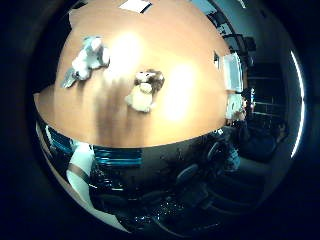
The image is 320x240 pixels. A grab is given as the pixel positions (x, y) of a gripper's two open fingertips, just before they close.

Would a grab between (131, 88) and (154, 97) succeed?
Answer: Yes

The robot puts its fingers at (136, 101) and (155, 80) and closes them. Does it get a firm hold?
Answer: No

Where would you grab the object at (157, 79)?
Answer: [[134, 82], [157, 95]]

